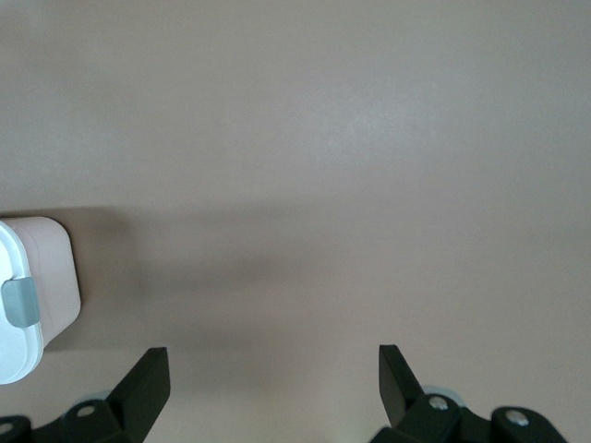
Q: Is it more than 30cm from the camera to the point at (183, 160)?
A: yes
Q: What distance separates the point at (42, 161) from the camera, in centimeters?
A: about 58.8cm
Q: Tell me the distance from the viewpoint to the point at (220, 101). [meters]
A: about 0.562m
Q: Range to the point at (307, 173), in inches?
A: about 22.7in
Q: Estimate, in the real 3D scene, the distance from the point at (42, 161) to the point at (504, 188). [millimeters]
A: about 758mm
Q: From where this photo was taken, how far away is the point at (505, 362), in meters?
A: about 0.620m
